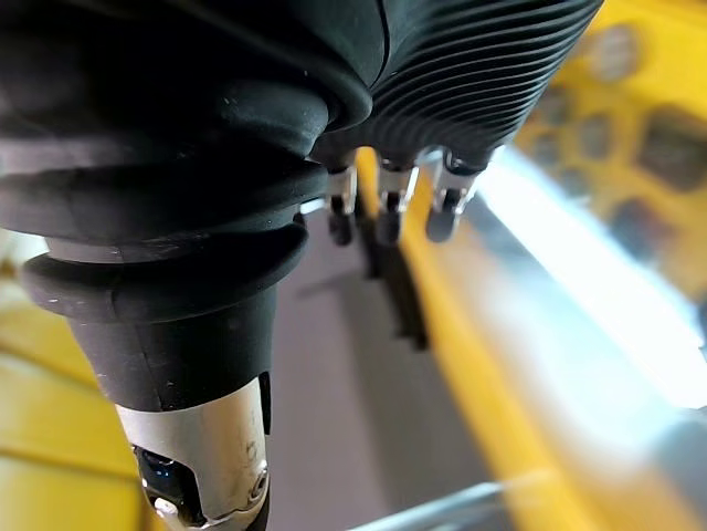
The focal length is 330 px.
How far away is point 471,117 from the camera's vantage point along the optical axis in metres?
0.10

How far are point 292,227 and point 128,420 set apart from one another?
0.06m

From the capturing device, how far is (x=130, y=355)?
6.3cm

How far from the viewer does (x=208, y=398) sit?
72mm

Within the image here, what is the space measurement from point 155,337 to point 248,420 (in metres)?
0.03

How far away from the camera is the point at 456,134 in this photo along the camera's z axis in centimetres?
11.3

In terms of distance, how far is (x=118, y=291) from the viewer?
0.179ft

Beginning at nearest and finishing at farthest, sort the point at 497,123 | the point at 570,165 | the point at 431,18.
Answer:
the point at 431,18
the point at 497,123
the point at 570,165

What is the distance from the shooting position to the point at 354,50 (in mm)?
60

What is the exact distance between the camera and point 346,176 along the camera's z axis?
0.466ft

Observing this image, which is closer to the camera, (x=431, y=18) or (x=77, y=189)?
(x=77, y=189)

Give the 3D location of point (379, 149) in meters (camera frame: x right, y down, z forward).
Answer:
(0.013, -0.048, 0.122)

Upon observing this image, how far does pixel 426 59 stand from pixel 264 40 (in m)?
0.05

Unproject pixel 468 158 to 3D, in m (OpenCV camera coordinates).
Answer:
(0.047, -0.046, 0.126)

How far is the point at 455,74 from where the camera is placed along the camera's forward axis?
0.09m

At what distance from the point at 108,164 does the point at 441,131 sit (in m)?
0.10

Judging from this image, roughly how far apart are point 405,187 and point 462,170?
36mm

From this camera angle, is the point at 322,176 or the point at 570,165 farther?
the point at 570,165

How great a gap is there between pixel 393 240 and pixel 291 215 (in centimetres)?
12.4

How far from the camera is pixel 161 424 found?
72mm

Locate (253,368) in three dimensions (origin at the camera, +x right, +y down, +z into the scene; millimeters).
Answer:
(-21, 20, 76)

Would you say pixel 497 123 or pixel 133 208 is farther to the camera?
pixel 497 123

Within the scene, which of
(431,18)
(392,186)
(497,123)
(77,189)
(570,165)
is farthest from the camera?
(570,165)
